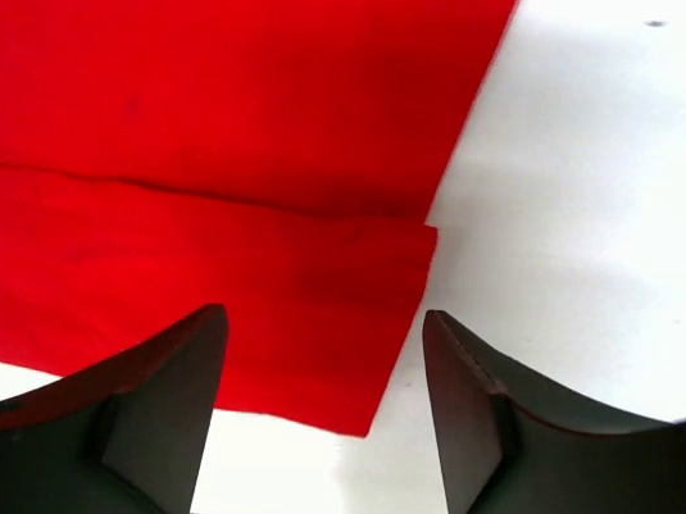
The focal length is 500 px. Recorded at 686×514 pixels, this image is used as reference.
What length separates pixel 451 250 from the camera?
0.201 metres

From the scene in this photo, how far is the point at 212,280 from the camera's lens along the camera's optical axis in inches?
8.57

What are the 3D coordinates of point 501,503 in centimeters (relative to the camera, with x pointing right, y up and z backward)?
(2.5, -3.9, -7.8)

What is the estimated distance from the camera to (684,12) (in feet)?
0.497

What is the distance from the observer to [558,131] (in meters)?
0.173

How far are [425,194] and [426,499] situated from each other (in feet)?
0.630

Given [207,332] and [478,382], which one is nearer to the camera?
[478,382]

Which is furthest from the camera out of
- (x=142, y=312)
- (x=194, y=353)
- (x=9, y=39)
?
(x=142, y=312)

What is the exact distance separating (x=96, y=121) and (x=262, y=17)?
0.073 metres

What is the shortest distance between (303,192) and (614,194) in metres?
0.115

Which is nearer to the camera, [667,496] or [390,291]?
[667,496]

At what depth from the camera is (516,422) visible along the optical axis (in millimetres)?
72

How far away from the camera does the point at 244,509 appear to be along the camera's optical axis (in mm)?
307

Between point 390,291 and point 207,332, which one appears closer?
point 207,332

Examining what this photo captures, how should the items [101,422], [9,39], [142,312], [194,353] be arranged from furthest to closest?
1. [142,312]
2. [9,39]
3. [194,353]
4. [101,422]

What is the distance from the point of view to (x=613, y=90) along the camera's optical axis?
0.164 m

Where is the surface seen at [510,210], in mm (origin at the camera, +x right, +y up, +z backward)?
(64, 17, -190)

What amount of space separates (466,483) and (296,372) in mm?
148

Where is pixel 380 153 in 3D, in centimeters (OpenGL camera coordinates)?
(1.3, 3.7, -18.1)

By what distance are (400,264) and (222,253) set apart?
0.242 ft

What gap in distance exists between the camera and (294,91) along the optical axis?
171 mm

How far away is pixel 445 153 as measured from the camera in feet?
0.590

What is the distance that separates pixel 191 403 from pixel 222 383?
13.3cm
